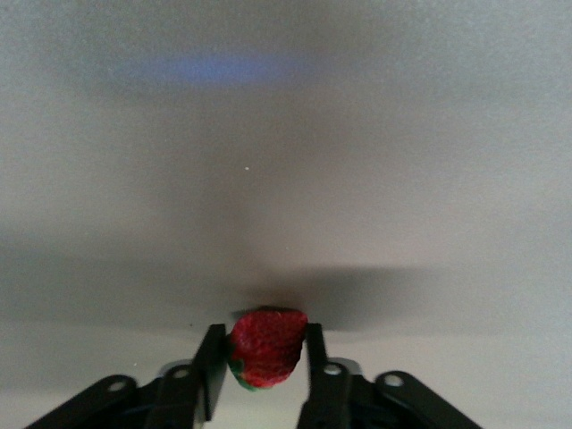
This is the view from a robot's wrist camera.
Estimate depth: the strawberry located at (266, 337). It's about 14.3 cm away.
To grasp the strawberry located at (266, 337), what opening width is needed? The strawberry located at (266, 337): about 3.0 cm.
